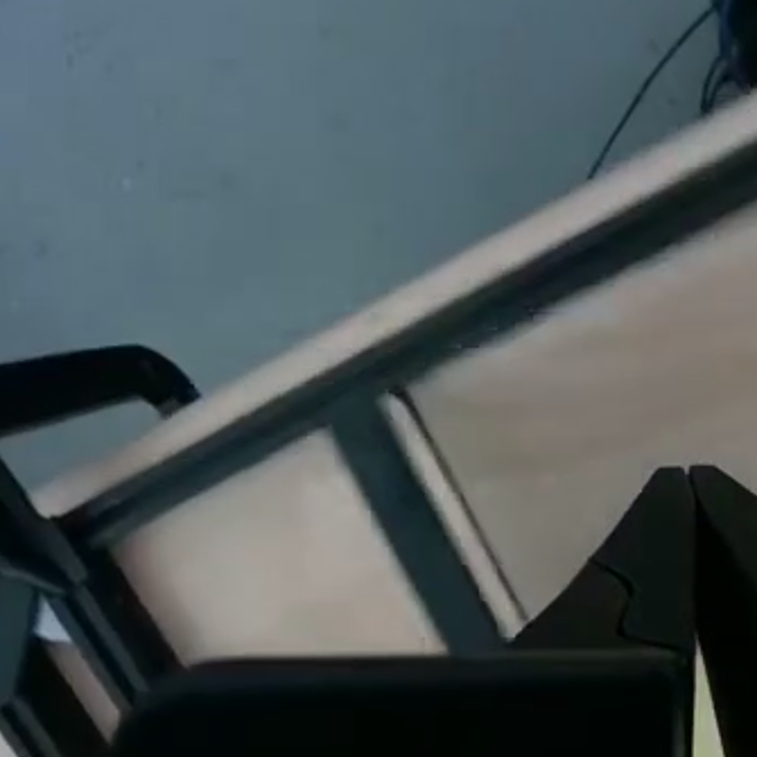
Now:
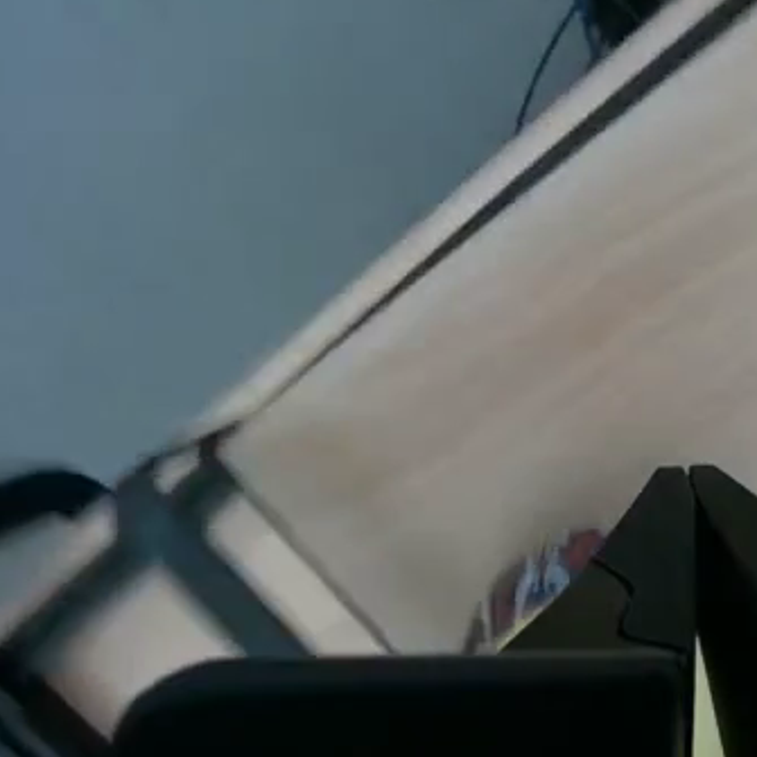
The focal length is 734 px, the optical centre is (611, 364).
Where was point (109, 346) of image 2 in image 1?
[185, 234]
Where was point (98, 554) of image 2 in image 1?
[188, 446]
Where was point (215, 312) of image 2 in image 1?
[293, 225]
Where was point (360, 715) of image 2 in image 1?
on the gripper
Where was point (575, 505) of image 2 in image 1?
hidden
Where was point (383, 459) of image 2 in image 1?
[562, 436]
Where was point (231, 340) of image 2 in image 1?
[302, 254]
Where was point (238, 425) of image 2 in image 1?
[427, 370]
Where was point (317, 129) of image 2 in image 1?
[431, 68]
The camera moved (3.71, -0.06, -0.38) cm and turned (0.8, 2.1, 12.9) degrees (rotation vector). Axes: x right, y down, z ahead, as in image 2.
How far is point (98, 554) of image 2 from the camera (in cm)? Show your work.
In image 1: (188, 446)
Lens distortion: too large to triangulate
Estimated depth ≈ 29.4 cm
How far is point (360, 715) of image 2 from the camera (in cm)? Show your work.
In image 1: it moves with the camera, so can't triangulate
Estimated depth ≈ 3.5 cm
